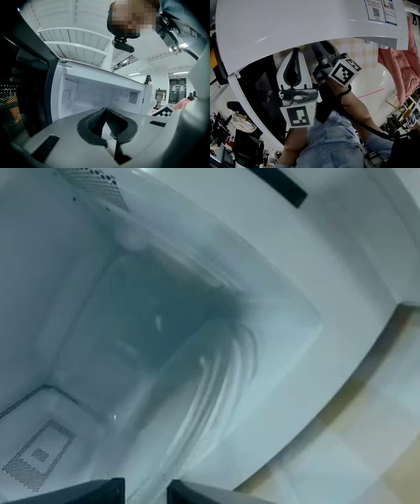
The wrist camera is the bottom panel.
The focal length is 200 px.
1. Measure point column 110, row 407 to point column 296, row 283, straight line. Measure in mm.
358 mm or so.
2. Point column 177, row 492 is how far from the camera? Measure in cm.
That's 8 cm.
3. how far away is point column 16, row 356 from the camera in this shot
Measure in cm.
That's 20 cm.
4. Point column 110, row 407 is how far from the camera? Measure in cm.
That's 33 cm.
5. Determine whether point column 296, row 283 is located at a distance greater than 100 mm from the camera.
no
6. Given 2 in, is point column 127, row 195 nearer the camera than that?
no
